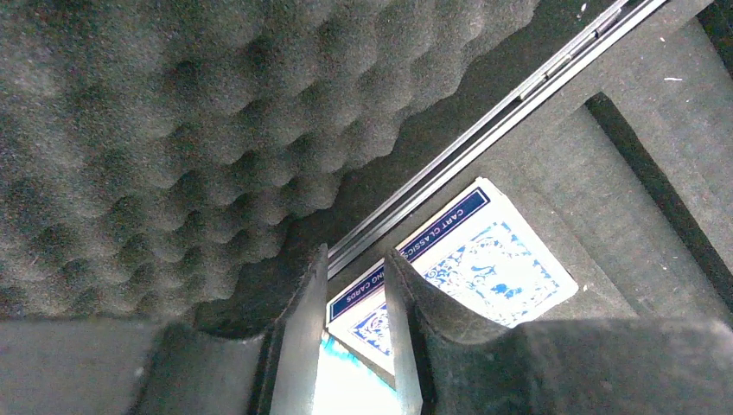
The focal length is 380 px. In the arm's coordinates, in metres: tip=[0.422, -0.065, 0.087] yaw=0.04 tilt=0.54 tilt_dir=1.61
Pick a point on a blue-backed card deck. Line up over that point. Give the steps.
Blue-backed card deck: pixel (477, 251)
Where the gripper would land: (354, 243)
Offset right in the image ≈ 0.049 m
Offset up in the image ≈ 0.002 m
Image right, in the arm's axes = (cos(yaw), sin(yaw)) = (cos(0.04), sin(0.04)) = (0.999, 0.040)
Image up, in the arm's axes = (-sin(yaw), cos(yaw)) = (-0.040, 0.999)
Move = offset right × image right + offset up × image up = 0.049 × (0.999, 0.040) + 0.002 × (-0.040, 0.999) = (0.049, 0.004) m
Target = tip + move = (0.422, -0.065) + (0.049, 0.004) = (0.471, -0.061) m
Length of the move = √(0.049² + 0.004²) = 0.049 m
Lined up before the move (within 0.02 m)? 0.049 ≥ 0.02, so no
